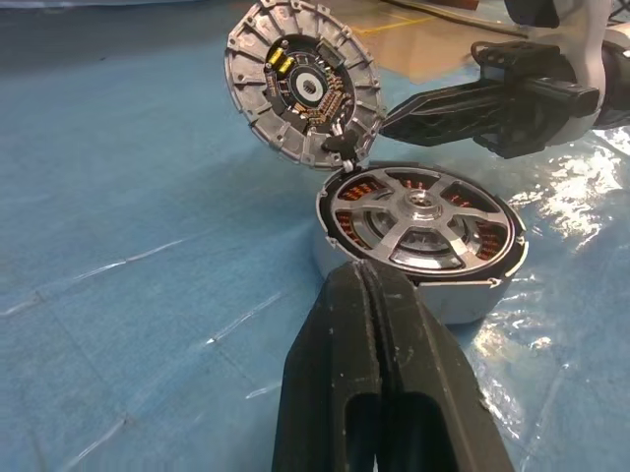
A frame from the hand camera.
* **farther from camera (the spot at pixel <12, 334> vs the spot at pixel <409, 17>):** The spot at pixel <409, 17>
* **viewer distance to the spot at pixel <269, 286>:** 17 cm
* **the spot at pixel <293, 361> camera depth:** 7 cm
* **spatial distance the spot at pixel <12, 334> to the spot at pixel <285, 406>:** 14 cm
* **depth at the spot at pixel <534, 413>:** 14 cm
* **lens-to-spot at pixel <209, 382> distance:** 14 cm
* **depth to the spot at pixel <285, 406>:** 6 cm
